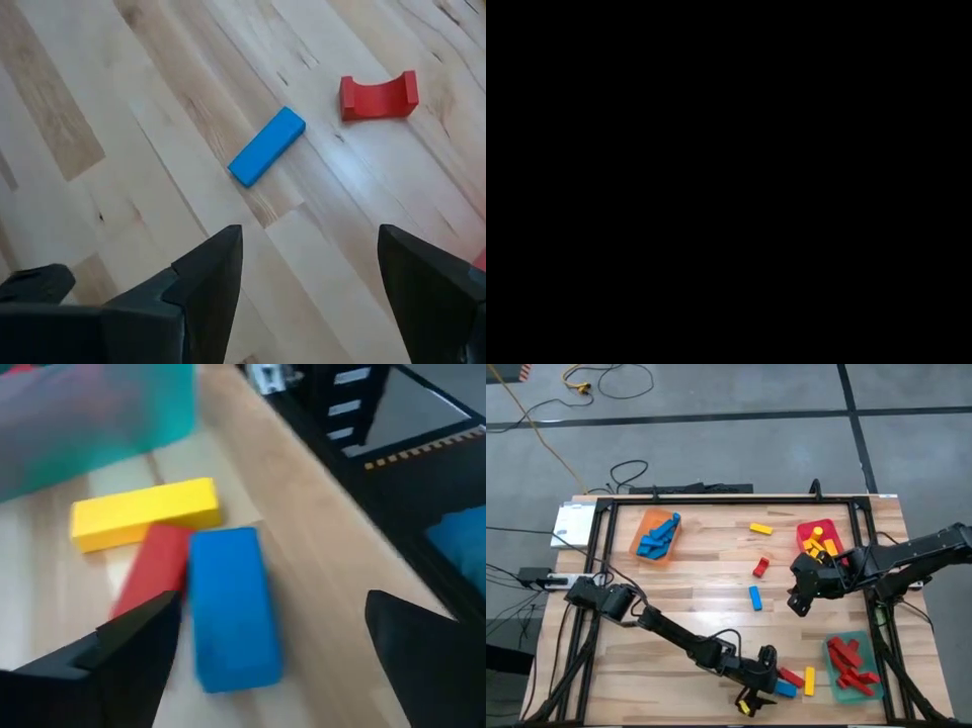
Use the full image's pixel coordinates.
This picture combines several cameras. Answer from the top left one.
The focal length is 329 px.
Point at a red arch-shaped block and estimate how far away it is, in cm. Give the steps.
Location: (378, 96)
Edge pixels: (339, 100), (418, 92)
Span in pixels = sqrt((418 - 339)**2 + (100 - 92)**2) = 79 px
True span ~ 6.3 cm
Distance from the camera = focal length * true span / span in pixels = 329 * 6.3 / 79 = 26.2 cm
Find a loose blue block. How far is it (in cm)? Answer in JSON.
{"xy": [267, 146], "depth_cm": 28.6}
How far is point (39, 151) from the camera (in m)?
0.325
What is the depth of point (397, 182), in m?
0.284
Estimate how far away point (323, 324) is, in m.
0.270
